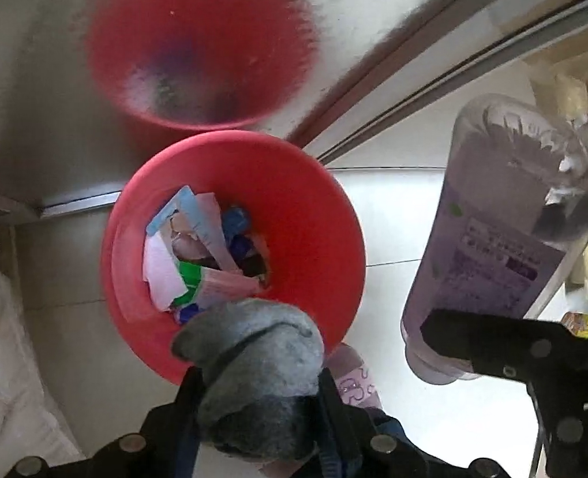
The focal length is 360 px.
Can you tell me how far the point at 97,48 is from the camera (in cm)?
11.8

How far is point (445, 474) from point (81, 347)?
1.529ft

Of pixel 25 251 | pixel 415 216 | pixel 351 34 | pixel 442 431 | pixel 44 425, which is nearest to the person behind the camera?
pixel 351 34

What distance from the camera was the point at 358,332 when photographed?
0.507 metres

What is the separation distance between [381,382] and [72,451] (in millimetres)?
448

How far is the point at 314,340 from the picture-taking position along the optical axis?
0.367ft

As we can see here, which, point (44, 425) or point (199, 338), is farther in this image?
point (44, 425)

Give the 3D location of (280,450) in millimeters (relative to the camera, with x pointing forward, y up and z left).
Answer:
(90, -61, 3)

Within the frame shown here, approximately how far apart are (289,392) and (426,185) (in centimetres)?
56.0

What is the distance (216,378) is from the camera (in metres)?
0.097

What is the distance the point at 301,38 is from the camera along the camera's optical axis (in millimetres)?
158

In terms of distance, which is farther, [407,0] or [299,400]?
[407,0]

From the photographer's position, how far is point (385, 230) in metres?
0.554

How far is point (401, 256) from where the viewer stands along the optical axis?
1.830 feet

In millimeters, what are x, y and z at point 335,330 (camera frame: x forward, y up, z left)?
(300, -79, -37)

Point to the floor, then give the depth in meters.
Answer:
[385, 220], 0.555 meters

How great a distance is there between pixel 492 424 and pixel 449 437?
0.099 m

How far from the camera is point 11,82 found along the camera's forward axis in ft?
0.360
